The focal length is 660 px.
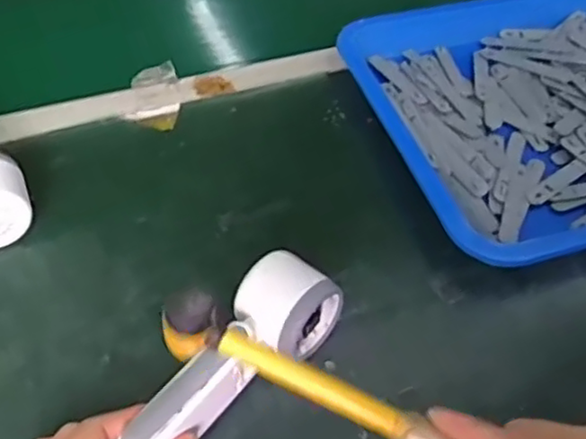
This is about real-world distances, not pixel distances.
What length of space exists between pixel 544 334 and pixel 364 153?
21.1cm

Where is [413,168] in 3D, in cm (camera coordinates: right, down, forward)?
(9.8, -4.2, 53.3)

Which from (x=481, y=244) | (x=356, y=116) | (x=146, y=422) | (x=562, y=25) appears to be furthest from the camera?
(x=562, y=25)

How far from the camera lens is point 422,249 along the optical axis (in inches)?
20.31

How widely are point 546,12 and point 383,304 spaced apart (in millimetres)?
447

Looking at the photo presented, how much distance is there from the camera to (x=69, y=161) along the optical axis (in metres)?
0.572

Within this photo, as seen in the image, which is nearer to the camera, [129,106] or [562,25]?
[129,106]

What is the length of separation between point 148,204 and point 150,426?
0.678 feet

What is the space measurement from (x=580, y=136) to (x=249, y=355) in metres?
0.411

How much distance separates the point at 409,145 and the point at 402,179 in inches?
1.14

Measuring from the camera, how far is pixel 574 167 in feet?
1.886

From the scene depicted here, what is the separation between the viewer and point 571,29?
2.328ft

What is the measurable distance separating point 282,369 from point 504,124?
1.244 ft

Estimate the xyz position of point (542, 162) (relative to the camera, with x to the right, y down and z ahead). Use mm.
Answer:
(222, -51, 584)

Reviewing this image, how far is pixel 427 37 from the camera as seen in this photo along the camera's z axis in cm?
70.3

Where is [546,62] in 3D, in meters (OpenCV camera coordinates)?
(0.258, -0.161, 0.663)

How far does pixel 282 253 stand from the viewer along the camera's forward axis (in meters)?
0.465

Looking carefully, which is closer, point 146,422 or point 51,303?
point 146,422

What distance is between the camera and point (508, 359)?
45.2 centimetres

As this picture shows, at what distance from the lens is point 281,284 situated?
450mm

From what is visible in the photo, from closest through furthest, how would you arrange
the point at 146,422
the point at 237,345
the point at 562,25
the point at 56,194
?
the point at 237,345 → the point at 146,422 → the point at 56,194 → the point at 562,25

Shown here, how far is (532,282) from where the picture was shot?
505 mm

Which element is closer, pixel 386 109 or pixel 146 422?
pixel 146 422
